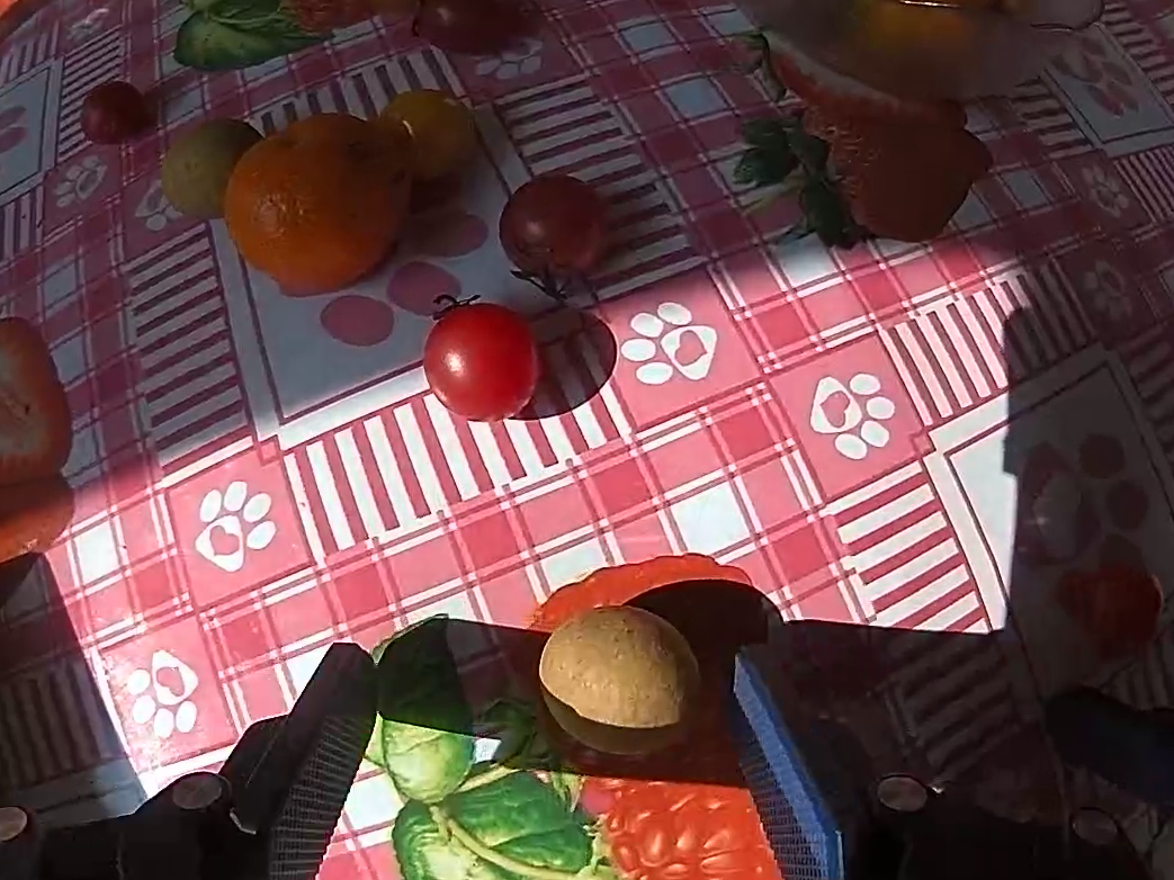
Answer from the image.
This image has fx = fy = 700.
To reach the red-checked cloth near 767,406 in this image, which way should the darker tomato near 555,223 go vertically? down
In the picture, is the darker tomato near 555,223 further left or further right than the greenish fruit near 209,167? right
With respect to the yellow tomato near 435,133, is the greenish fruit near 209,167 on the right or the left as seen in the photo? left
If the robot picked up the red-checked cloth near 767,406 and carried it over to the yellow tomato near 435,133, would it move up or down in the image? up
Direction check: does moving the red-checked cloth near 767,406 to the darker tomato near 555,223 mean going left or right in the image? left
